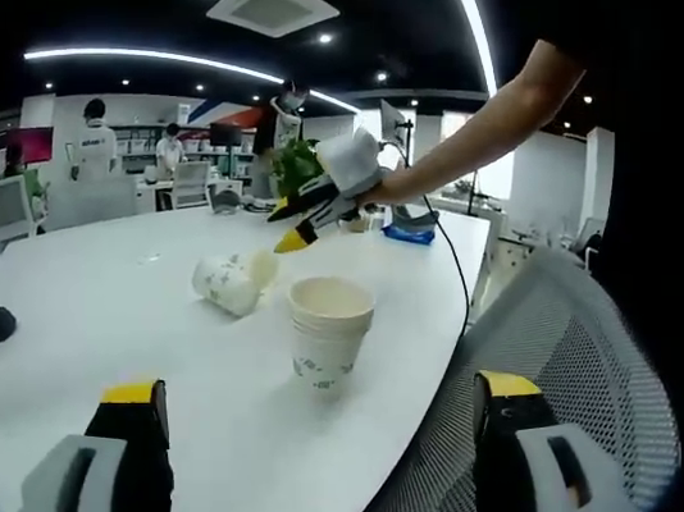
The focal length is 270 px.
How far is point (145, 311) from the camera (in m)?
0.333
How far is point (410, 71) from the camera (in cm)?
368.9
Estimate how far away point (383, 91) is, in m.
4.741
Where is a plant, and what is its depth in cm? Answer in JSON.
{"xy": [296, 165], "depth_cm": 82.9}
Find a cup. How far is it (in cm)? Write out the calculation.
Location: (322, 330)
Endpoints: (293, 336), (364, 336)
Size in the image = 364 − 293 = 71 px
Physical size ≈ 5.5 cm
Distance = focal length × physical size / size in the image = 270 × 5.5 / 71 = 20.9 cm
